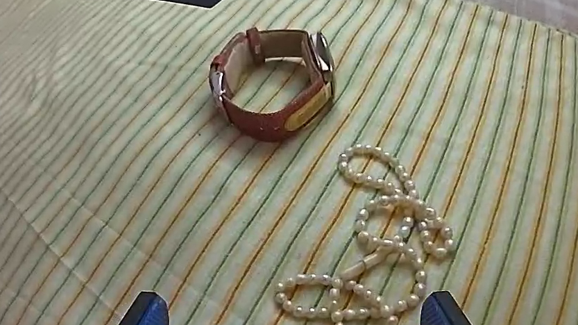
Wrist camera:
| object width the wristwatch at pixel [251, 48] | 2in |
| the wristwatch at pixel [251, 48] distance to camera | 8in |
